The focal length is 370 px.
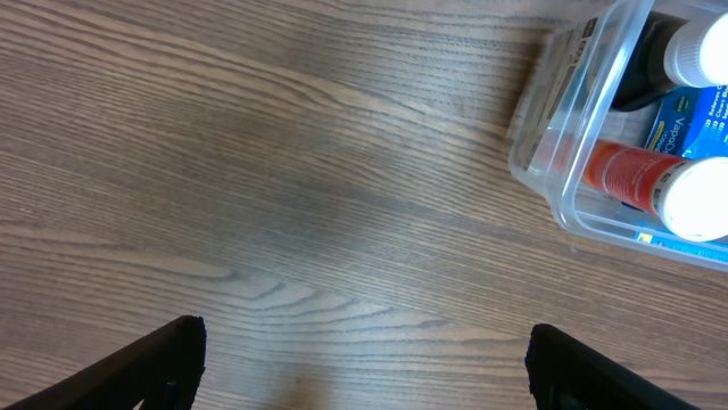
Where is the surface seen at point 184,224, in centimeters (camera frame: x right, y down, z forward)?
(-14.0, 1.4, 28.6)

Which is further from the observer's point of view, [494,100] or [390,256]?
[390,256]

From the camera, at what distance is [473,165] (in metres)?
0.279

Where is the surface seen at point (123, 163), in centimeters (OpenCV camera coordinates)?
(-17.9, -3.2, 27.1)

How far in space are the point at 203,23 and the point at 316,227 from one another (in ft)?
0.531

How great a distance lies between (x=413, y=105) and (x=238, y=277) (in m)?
0.192

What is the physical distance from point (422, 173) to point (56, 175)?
273 mm

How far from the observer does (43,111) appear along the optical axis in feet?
0.849

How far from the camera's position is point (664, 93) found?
0.601 feet

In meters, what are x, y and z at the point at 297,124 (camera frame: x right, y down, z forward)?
(-0.049, -0.059, 0.267)

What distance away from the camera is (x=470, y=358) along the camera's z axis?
0.328 meters

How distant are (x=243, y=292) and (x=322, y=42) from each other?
7.95 inches

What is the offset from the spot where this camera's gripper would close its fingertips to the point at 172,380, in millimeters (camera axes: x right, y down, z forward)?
(-42, 5, -14)

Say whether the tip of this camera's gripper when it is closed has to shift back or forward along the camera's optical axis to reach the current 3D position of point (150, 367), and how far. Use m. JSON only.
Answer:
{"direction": "back", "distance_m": 0.023}

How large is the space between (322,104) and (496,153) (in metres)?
0.134

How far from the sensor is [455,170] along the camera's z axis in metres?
0.280

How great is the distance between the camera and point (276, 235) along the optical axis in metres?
0.290

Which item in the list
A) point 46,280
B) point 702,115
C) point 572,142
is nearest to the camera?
point 572,142

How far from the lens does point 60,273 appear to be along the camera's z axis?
0.965 feet

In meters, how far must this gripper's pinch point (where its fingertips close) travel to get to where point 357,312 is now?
0.224

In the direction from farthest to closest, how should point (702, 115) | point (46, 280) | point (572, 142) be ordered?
point (46, 280) > point (702, 115) > point (572, 142)

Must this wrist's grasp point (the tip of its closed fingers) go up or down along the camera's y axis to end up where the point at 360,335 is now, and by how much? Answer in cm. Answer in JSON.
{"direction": "down", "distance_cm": 7.7}

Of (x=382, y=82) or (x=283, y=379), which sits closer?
(x=382, y=82)

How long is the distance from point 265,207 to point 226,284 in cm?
7.4

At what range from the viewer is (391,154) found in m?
0.275

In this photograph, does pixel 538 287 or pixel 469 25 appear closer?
pixel 469 25

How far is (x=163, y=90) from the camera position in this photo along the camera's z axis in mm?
257
